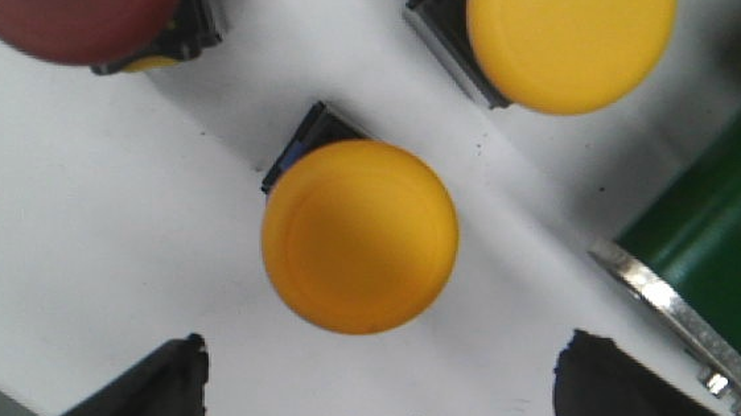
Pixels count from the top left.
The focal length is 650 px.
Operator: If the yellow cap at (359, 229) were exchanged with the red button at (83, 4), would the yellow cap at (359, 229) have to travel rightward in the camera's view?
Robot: No.
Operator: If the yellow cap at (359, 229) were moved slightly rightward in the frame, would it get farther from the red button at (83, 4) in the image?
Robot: Yes.
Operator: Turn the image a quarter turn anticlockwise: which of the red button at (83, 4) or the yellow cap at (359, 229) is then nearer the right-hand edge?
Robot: The yellow cap.
